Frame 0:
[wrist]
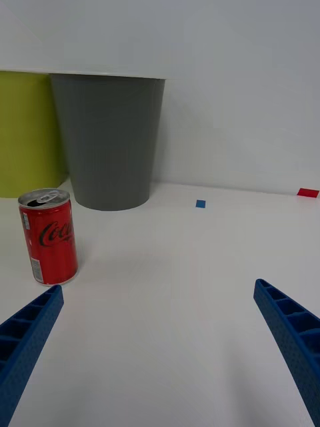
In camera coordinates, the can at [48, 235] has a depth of 27.3 cm.
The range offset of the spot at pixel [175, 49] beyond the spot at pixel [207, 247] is 11.3 cm.
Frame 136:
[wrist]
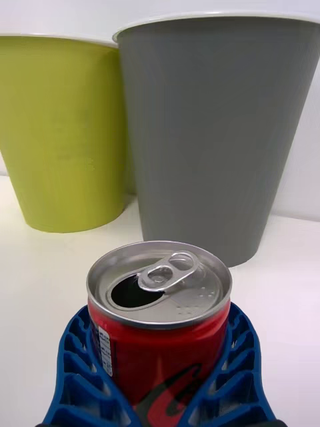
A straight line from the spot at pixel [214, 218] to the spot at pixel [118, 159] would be 17.6 cm long.
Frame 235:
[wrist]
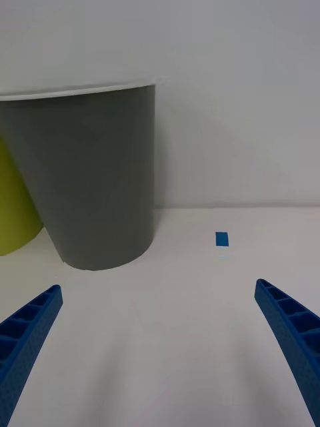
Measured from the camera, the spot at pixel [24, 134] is 26.0 cm away.
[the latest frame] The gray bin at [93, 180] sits 29.4 cm from the camera.
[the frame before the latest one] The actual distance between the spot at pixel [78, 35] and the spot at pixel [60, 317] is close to 40.6 cm.
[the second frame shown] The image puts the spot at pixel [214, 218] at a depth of 26.2 cm.
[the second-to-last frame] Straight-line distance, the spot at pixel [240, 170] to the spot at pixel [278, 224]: 19.5 cm.
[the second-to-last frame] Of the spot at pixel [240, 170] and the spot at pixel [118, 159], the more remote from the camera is the spot at pixel [118, 159].
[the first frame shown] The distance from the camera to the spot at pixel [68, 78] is 37.5 cm.
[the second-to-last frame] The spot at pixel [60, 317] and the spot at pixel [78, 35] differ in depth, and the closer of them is the spot at pixel [60, 317].
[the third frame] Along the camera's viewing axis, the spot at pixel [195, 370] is 23.7 cm out.
